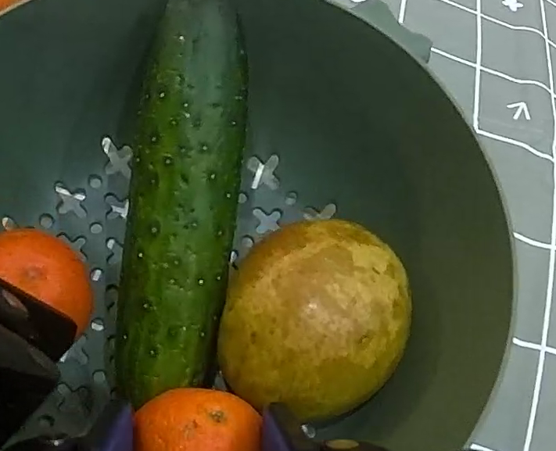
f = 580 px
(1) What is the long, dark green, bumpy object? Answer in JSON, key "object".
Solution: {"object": "cucumber"}
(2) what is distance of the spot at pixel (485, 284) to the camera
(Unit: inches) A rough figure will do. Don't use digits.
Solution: seven inches
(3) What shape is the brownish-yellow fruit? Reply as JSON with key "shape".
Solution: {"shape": "roundish oval"}
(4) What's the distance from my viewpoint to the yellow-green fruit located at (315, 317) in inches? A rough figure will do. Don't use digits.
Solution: seven inches
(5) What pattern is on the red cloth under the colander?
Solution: The cloth is grey, with a white grid.
